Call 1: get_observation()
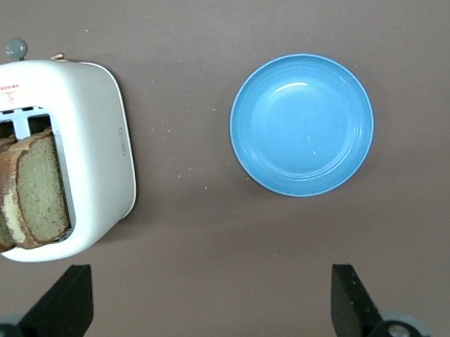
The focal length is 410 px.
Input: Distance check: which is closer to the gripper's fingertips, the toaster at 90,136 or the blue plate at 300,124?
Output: the toaster
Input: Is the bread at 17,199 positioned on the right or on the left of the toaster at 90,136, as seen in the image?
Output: left
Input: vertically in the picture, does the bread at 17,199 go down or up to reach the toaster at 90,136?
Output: up
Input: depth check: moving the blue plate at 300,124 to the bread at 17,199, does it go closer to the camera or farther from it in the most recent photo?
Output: closer
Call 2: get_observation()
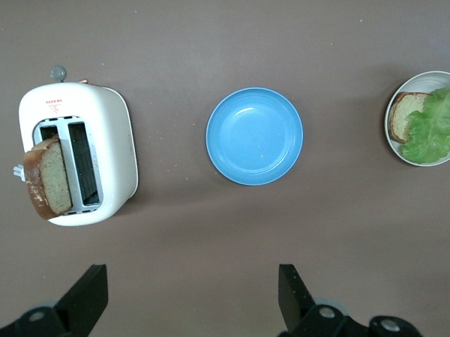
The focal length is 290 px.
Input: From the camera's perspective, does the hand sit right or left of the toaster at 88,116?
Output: right
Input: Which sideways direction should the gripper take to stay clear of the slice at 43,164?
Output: right
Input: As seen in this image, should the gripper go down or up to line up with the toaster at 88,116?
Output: up
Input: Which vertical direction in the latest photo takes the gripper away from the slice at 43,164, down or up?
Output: down
